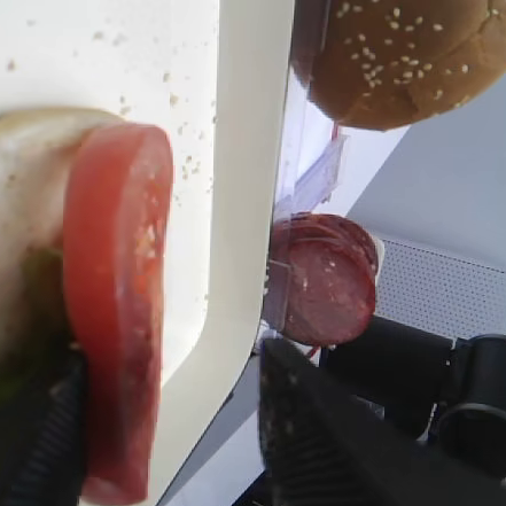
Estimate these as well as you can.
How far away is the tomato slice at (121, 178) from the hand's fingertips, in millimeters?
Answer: Around 45 mm, I'd say.
